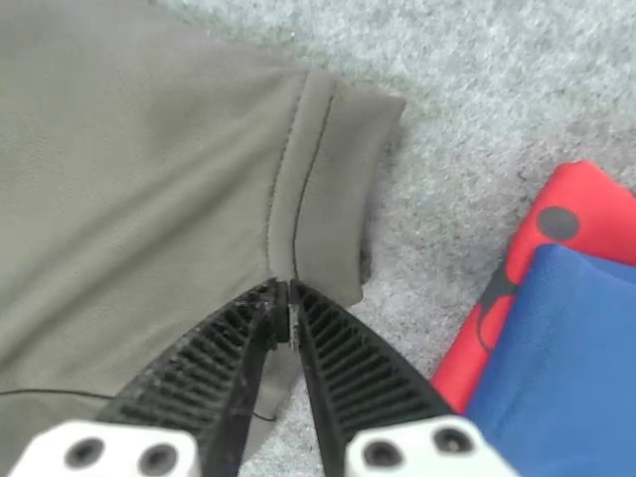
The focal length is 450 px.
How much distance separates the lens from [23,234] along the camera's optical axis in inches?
5.52

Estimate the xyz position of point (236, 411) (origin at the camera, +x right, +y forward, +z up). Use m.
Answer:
(-0.016, 0.093, -0.037)

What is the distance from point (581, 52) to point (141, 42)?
0.117 m

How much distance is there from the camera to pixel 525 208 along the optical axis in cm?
13.8

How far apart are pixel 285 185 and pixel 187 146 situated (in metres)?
0.030

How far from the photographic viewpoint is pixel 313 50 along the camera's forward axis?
0.122 metres

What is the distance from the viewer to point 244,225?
142 millimetres

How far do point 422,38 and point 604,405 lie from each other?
4.41 inches

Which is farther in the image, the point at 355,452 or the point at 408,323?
the point at 408,323

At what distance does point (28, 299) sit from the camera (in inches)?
5.78

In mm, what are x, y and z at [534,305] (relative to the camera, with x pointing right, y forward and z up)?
(59, 120, -19)

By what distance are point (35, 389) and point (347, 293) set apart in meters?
0.118

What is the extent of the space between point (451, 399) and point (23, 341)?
14.6 cm

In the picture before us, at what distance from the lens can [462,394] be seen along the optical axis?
0.481ft

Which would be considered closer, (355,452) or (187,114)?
(355,452)

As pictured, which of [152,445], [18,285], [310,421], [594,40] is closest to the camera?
[152,445]

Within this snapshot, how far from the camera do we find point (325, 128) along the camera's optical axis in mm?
128

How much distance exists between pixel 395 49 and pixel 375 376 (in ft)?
0.277

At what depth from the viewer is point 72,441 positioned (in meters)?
0.073

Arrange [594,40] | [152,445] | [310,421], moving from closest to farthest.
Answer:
1. [152,445]
2. [594,40]
3. [310,421]

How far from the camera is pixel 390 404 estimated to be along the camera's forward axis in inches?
3.42

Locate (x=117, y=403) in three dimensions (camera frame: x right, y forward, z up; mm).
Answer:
(-36, 85, -32)

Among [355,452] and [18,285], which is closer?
[355,452]
